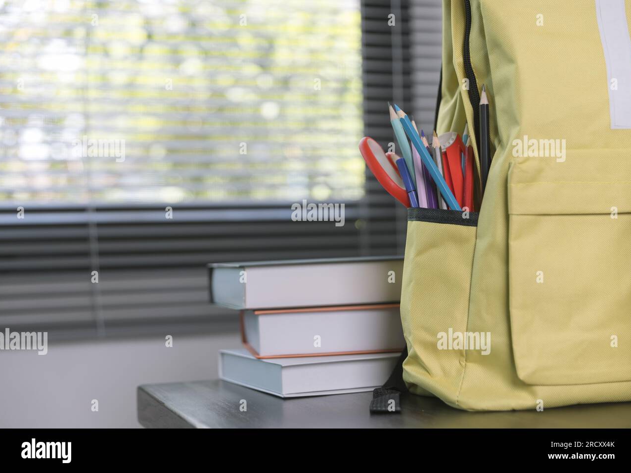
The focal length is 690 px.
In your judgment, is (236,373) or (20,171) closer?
(236,373)

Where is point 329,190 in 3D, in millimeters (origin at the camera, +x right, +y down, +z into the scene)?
(26, -84, 1263)

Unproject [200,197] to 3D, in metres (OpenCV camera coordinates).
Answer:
(-0.20, -0.07, 1.20)

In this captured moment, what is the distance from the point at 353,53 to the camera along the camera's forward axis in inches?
50.7

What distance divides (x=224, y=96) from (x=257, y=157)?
12 cm

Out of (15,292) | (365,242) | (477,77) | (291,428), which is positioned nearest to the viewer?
(291,428)

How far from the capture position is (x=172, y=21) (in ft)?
3.87

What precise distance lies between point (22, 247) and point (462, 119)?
74 cm

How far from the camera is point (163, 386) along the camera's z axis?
2.78ft

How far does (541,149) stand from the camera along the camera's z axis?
0.63 m

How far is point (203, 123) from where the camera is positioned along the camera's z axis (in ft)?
3.91

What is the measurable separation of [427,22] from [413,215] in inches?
31.1

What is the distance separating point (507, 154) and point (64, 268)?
772 millimetres

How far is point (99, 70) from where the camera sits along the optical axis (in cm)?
114

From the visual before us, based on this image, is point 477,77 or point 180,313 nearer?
point 477,77

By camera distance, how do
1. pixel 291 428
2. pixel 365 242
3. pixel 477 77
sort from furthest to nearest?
pixel 365 242 > pixel 477 77 > pixel 291 428

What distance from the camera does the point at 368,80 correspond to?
130 cm

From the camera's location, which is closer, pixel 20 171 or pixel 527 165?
pixel 527 165

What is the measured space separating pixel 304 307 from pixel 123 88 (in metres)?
0.61

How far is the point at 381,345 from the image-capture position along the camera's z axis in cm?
75

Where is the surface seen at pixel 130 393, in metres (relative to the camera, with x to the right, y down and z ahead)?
(-0.29, 0.25, 1.10)

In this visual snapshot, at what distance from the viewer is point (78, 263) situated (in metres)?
1.13

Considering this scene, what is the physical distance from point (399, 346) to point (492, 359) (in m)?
0.14
